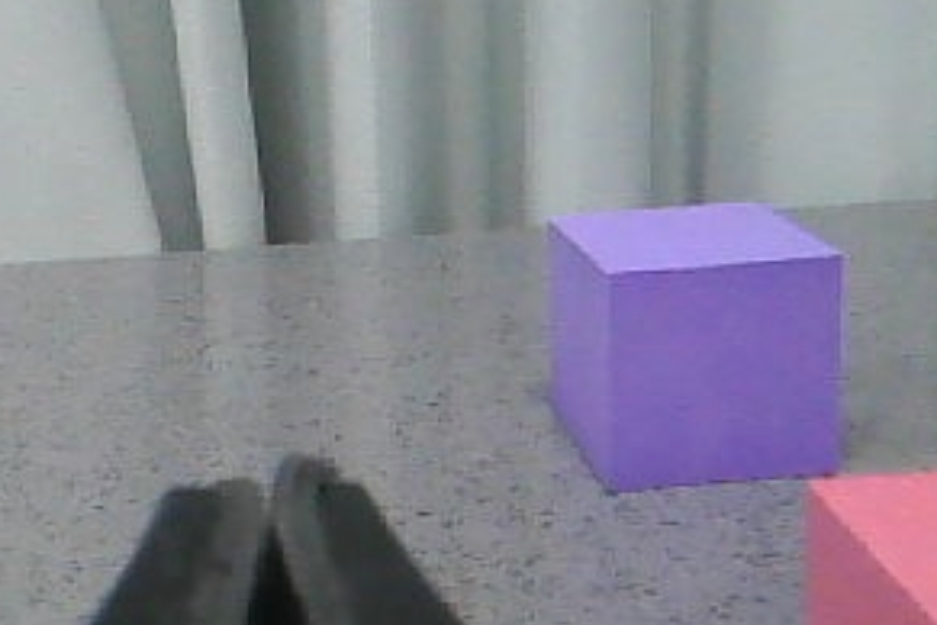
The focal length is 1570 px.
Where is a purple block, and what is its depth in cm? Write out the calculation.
Location: (697, 317)
Opposite edges: (555, 346), (842, 346)
Span in pixels = 842 − 555 = 287 px
True span ≈ 7.7 cm
Distance = focal length × true span ÷ span in pixels = 1570 × 7.7 ÷ 287 = 42.1 cm
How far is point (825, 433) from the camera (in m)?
0.414
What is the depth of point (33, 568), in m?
0.393
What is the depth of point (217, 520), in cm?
11.1
